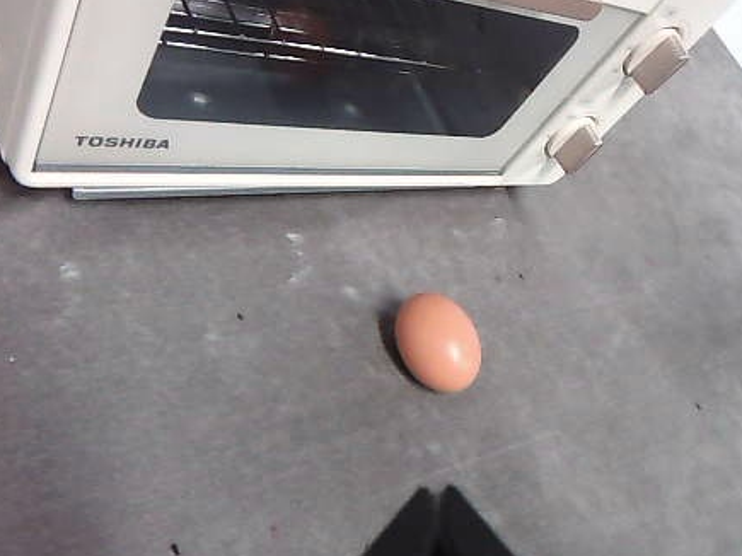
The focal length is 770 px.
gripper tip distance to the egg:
30.1 cm.
